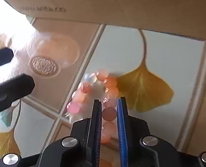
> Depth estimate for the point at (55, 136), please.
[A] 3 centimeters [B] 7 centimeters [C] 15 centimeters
[C] 15 centimeters
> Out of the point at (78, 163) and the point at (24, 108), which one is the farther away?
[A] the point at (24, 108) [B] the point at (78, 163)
[A] the point at (24, 108)
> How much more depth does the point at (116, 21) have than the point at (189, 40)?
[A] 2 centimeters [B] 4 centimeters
[A] 2 centimeters
